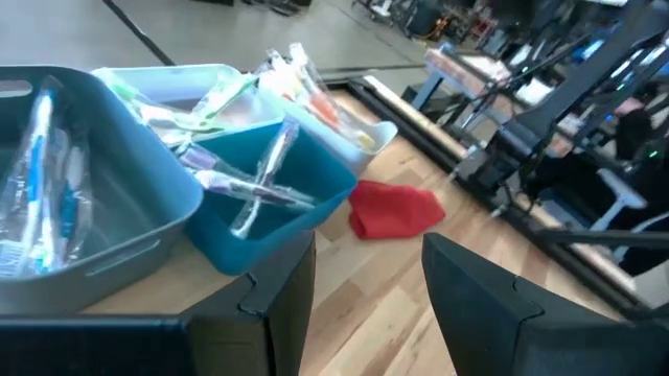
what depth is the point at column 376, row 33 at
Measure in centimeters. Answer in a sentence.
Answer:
The camera is separated from the point at column 376, row 33 by 494.5 cm.
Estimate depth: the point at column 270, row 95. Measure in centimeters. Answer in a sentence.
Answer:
The point at column 270, row 95 is at a depth of 45.3 cm.
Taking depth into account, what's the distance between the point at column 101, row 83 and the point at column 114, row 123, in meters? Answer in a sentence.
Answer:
Measured point to point, the point at column 101, row 83 and the point at column 114, row 123 are 0.039 m apart.
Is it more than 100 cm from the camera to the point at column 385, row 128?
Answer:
no
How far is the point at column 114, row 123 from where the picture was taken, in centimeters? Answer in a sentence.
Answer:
Along the camera's viewing axis, the point at column 114, row 123 is 31.3 cm out.
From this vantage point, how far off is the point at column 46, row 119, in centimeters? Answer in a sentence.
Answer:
The camera is separated from the point at column 46, row 119 by 28.3 cm.
